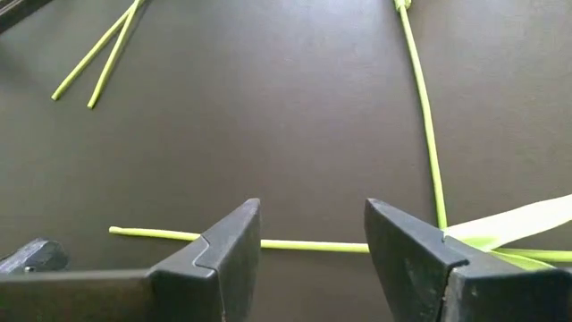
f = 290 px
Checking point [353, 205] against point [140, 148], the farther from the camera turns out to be point [140, 148].
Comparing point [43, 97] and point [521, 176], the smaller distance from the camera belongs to point [521, 176].
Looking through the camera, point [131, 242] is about 207 millimetres away.
